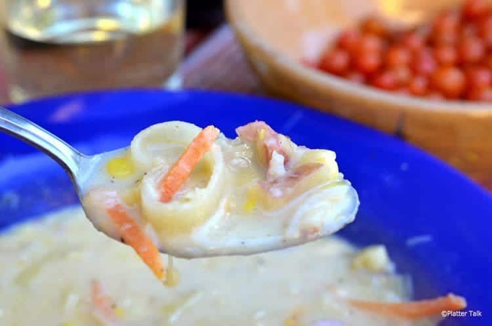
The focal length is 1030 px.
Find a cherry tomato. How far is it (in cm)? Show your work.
Position in the image: (449, 81)
Edge pixels: (433, 73), (464, 89)
Size in pixels = √((464 − 433)² + (89 − 73)²) = 35 px
Real size ≈ 1.9 cm
Depth = focal length × real size ÷ size in pixels = 1030 × 1.9 ÷ 35 = 55.9 cm
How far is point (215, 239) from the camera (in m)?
0.373
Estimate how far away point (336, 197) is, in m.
0.385
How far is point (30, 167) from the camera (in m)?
0.494
